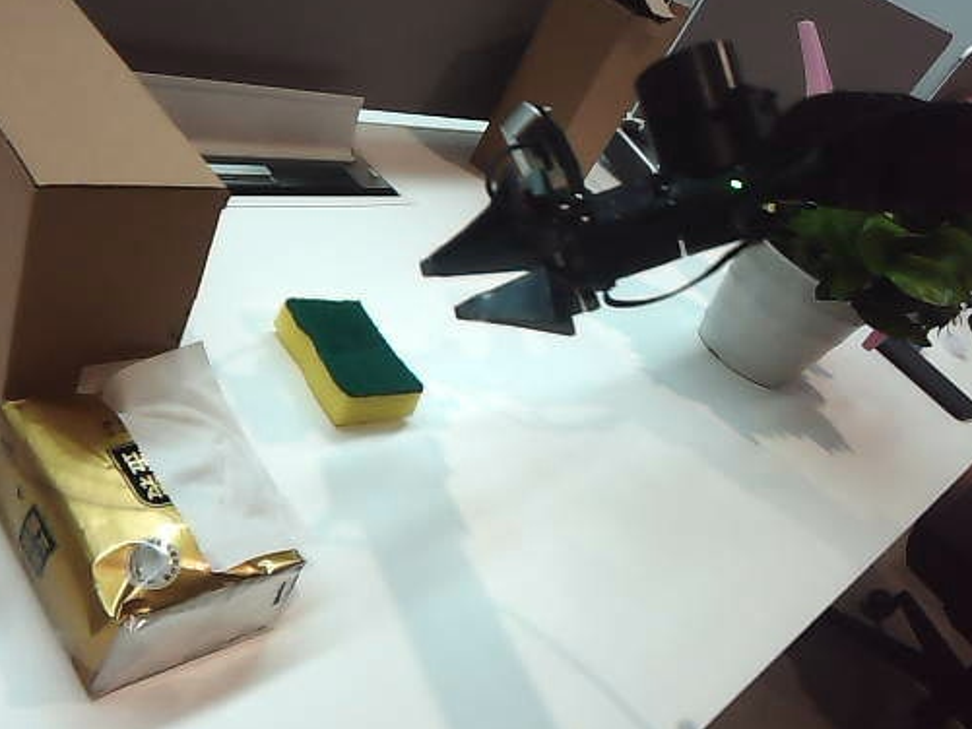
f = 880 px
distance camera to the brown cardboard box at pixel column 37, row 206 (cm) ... 36.3
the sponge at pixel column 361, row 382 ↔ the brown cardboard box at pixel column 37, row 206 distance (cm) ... 27.7
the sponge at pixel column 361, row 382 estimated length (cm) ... 10.9
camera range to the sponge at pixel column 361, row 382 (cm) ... 60.5
